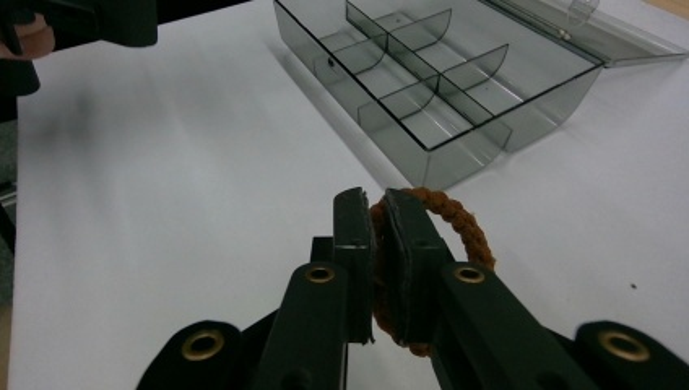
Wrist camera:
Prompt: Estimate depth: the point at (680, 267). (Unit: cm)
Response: 16.6 centimetres

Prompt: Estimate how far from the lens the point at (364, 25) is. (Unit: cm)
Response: 27.8 centimetres

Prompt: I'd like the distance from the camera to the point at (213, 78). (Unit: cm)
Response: 27.8 centimetres

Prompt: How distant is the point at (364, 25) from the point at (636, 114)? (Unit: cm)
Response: 19.8 centimetres

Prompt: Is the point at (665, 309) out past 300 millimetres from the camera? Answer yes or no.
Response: no

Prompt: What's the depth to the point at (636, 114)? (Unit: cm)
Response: 22.7 centimetres

